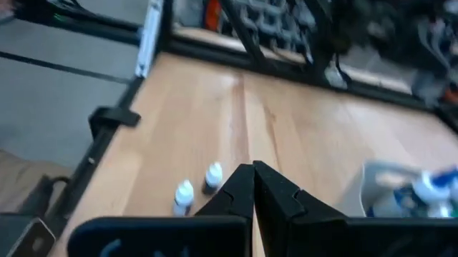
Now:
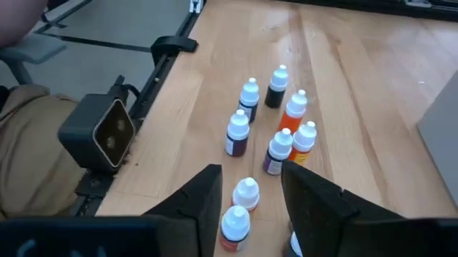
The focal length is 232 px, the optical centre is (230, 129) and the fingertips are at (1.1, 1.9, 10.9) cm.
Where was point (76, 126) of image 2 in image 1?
out of view
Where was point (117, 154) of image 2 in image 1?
out of view
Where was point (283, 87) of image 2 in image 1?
[218, 176]
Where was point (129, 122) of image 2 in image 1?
[50, 234]
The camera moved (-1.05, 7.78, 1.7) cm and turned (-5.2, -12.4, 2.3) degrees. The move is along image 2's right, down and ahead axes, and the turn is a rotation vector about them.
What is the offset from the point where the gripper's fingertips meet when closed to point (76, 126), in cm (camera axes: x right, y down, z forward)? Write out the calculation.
In image 1: out of view, so can't triangulate
Depth ~ 15.6 cm
Right of the camera = (x - centre x) * depth / focal length = (76 - 230) * 15.6 / 232 = -10.4 cm
Down from the camera = (y - centre y) * depth / focal length = (126 - 129) * 15.6 / 232 = -0.2 cm
Offset = (right, down, depth) - fingertips = (-10.4, -0.2, 15.6) - (1.1, 1.9, 10.9) = (-11.5, -2.1, 4.7) cm
If I closed now, would that point be between the fingertips? no
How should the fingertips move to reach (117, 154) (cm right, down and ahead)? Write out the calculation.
In image 1: out of view, so can't triangulate
Depth ~ 18.4 cm
Right of the camera = (x - centre x) * depth / focal length = (117 - 230) * 18.4 / 232 = -9.0 cm
Down from the camera = (y - centre y) * depth / focal length = (154 - 129) * 18.4 / 232 = 2.0 cm
Offset = (right, down, depth) - fingertips = (-9.0, 2.0, 18.4) - (1.1, 1.9, 10.9) = (-10.1, 0.1, 7.5) cm
If I closed now, would that point be between the fingertips? no
